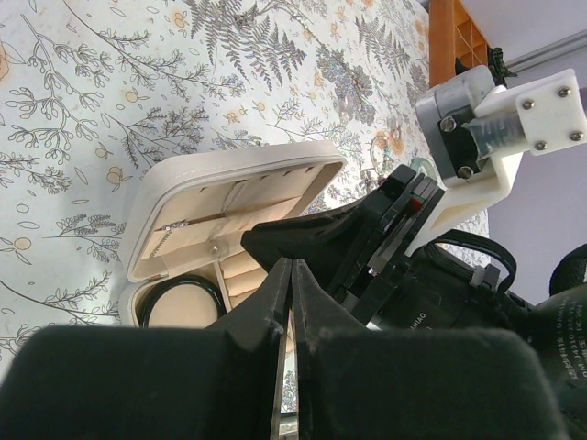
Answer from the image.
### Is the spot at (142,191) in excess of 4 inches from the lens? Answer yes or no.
yes

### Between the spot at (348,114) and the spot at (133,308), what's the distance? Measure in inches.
14.3 inches

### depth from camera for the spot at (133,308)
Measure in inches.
9.4 inches

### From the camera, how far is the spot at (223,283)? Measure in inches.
11.4 inches

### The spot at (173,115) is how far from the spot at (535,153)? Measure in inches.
10.8 inches

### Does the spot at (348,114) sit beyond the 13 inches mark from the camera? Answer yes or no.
yes

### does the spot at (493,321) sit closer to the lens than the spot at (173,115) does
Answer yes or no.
yes

